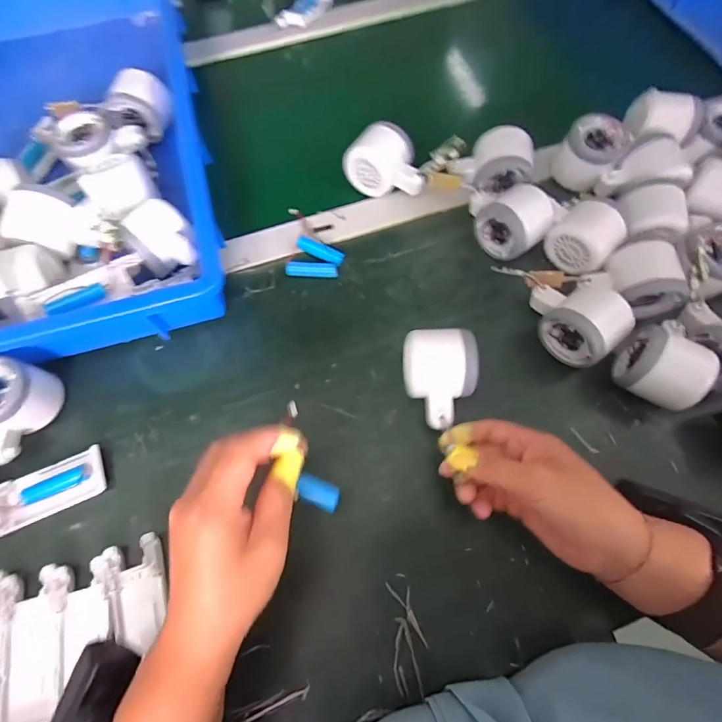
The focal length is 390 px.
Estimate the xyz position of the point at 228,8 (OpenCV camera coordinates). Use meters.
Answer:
(-0.208, -0.553, 0.618)

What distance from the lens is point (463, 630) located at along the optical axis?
0.297 m

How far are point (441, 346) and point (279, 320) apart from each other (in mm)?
166

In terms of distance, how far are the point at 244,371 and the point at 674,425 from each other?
0.390m

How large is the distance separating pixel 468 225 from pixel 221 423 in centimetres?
32.2

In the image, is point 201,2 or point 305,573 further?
point 201,2

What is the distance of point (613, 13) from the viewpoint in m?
0.608

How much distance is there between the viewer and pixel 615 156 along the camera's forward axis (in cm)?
39.3

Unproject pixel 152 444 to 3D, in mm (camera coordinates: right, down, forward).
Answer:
(-187, 75, 351)

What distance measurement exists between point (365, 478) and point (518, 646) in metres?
0.164

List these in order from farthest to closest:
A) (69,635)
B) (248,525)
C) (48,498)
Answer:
1. (48,498)
2. (69,635)
3. (248,525)

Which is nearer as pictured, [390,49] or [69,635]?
[69,635]

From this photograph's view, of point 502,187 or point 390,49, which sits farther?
point 390,49

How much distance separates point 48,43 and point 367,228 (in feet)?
1.775

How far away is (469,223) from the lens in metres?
0.421

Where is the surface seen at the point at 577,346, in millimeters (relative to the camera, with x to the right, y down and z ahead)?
(193, -13, 351)

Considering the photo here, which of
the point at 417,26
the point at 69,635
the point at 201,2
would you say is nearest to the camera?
the point at 69,635

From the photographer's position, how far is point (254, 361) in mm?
381

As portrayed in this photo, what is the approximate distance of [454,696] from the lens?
0.254 meters

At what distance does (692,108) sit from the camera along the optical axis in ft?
1.311

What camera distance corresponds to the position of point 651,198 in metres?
0.387

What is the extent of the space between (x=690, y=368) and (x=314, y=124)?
25.24 inches

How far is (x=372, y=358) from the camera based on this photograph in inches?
15.00
